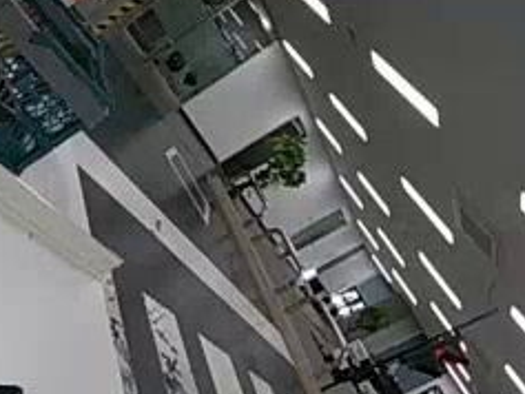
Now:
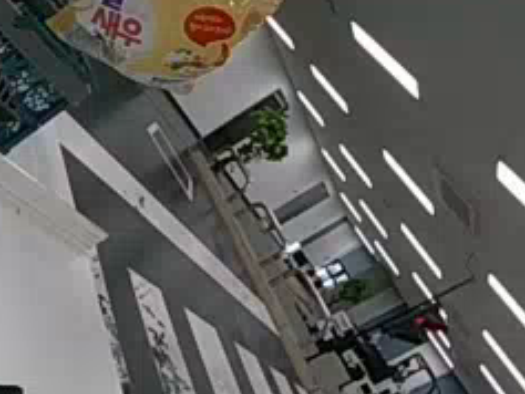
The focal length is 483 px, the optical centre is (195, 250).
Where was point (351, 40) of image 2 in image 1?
[370, 69]
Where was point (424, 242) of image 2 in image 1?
[443, 272]
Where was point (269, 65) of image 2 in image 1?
[287, 92]
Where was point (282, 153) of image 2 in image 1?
[299, 180]
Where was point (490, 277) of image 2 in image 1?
[513, 310]
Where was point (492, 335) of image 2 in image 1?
[515, 370]
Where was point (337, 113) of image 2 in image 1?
[355, 141]
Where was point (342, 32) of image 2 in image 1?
[361, 61]
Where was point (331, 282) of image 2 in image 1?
[347, 310]
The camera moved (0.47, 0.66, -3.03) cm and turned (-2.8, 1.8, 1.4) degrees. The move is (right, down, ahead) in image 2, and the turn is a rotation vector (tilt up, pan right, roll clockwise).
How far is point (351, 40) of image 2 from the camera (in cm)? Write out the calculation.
In image 1: (370, 69)
Lens distortion: small
Corrected for the turn = (370, 69) rotated by (2.8, -1.8, -1.4) degrees = (352, 40)
Parallax in x = 352 - 351 = 1 px, too small to triangulate
Depth ~ 583.3 cm
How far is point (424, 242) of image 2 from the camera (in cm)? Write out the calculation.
In image 1: (443, 272)
Lens distortion: small
Corrected for the turn = (443, 272) rotated by (2.8, -1.8, -1.4) degrees = (424, 242)
Parallax in x = 424 - 424 = 0 px, too small to triangulate
Depth ~ 796.2 cm
